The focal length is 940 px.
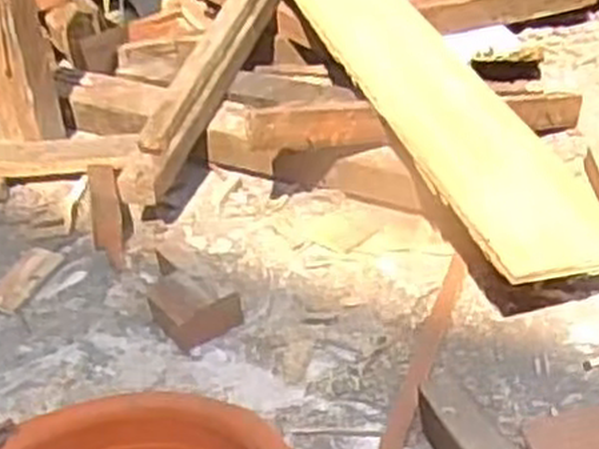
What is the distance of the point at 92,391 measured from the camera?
87.3cm

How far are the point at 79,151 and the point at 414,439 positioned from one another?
59.3cm

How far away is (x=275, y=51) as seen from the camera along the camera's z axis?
134.0 centimetres

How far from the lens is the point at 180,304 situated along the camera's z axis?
90.3cm

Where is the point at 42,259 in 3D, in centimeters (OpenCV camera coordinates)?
(-26.6, 4.0, 104.1)

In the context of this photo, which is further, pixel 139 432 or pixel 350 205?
pixel 350 205

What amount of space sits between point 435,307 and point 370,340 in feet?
0.261

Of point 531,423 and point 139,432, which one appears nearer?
point 139,432

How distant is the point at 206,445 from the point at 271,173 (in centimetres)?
55.4

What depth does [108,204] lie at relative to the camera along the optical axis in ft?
3.571

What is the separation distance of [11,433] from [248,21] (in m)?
0.723

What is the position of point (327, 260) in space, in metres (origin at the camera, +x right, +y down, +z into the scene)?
(0.032, 0.039, 1.007)

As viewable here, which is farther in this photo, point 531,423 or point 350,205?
point 350,205

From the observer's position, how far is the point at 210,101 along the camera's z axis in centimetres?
114.3

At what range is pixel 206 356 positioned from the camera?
906mm

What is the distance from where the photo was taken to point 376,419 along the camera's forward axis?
0.813m

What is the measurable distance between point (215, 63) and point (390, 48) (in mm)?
217

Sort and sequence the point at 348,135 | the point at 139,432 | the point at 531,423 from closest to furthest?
the point at 139,432 < the point at 531,423 < the point at 348,135

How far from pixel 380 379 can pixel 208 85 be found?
0.461m

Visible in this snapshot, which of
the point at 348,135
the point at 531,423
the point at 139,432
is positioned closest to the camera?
the point at 139,432

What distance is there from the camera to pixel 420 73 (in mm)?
1062

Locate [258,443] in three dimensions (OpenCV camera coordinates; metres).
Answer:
(-0.025, 0.140, 0.598)

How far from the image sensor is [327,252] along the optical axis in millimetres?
1017
